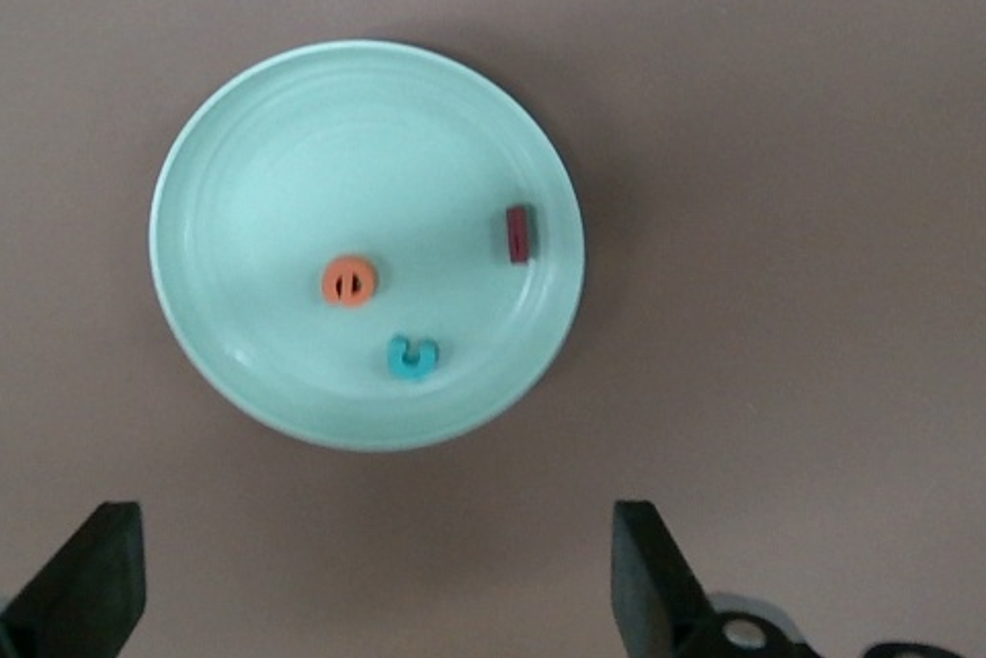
- the green plate measured width: 0.195 meters.
- the green plate depth value: 0.366 meters.
